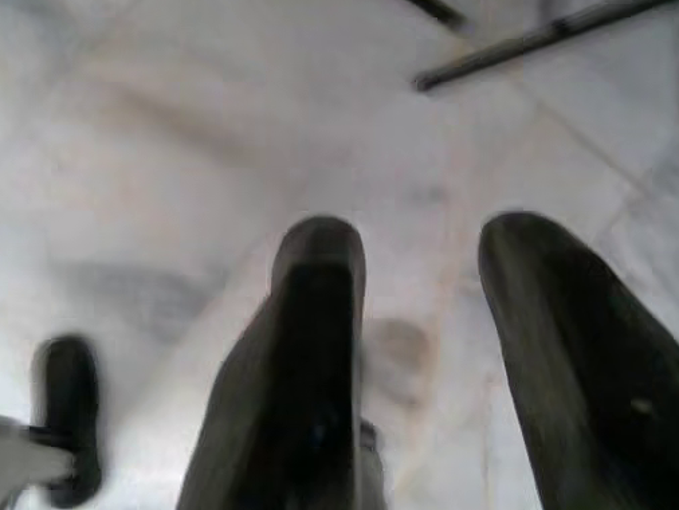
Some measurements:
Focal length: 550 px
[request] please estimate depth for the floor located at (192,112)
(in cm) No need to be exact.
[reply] It's about 64 cm away.
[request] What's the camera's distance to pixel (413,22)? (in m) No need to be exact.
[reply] Maybe 0.65 m.
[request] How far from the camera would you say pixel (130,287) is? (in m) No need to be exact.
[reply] About 0.64 m.
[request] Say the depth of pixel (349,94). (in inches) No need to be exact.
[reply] I'd estimate 25 in.
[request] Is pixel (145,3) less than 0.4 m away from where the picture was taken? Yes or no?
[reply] no
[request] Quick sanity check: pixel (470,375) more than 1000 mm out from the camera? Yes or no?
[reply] no
